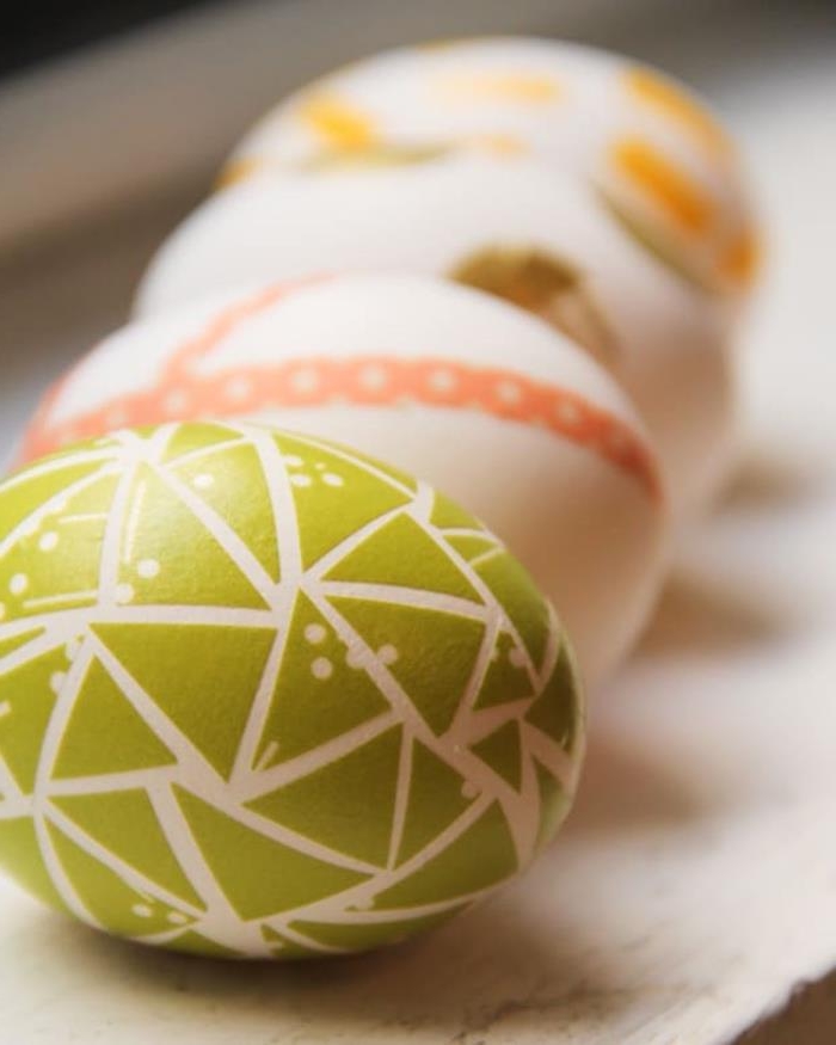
Can you tell me whether pixel (675, 607) or pixel (720, 879) is closer to the camera? Format: JSON -> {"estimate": "pixel (720, 879)"}
Can you tell me whether pixel (263, 582) or pixel (554, 375) is closer to the camera? Format: JSON -> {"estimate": "pixel (263, 582)"}
Guess how far the decorated egg at (417, 417) is from the lens. Report lengths in m. Format: JSON -> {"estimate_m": 0.237}
Between the decorated egg at (417, 417) and pixel (263, 582), what's the distance? Report lengths in m. Format: JSON -> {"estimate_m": 0.033}
